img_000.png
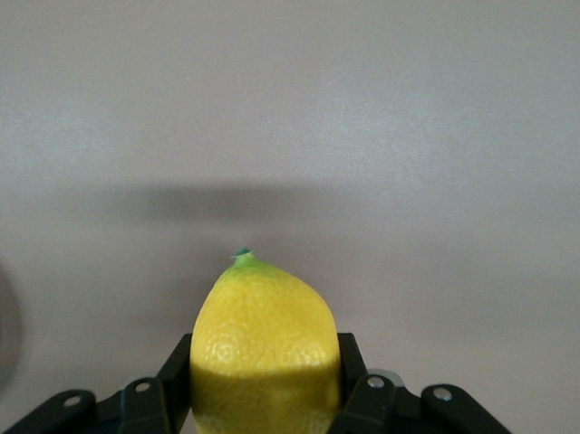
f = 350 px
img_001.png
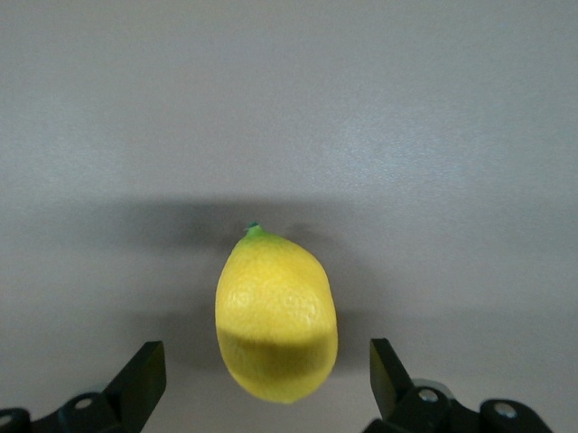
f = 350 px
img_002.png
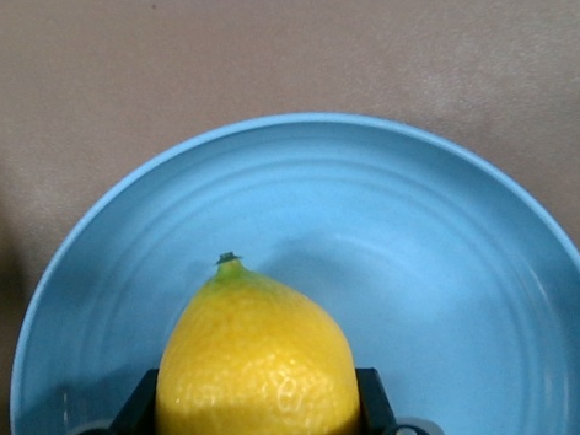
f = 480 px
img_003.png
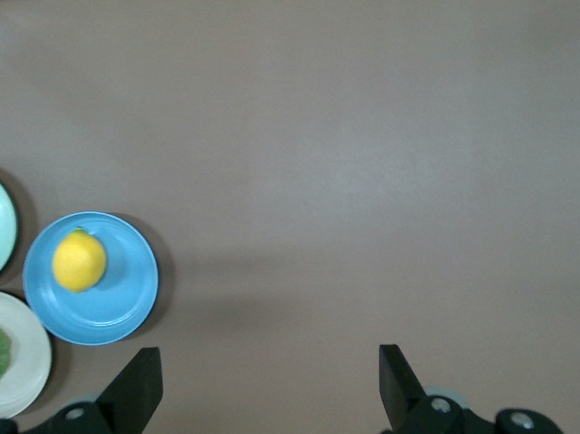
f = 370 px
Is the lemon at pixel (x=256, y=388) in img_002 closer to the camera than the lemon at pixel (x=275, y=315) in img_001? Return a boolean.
true
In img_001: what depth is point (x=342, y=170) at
roughly 20 centimetres
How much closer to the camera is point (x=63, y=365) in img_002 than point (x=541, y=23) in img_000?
9 centimetres
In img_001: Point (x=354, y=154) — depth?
roughly 20 centimetres
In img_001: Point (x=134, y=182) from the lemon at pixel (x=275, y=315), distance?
roughly 12 centimetres
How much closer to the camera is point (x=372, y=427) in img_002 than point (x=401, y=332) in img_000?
17 centimetres
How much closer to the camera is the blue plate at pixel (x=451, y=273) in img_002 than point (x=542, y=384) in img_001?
4 centimetres
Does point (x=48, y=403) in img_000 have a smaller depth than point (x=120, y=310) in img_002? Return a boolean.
true
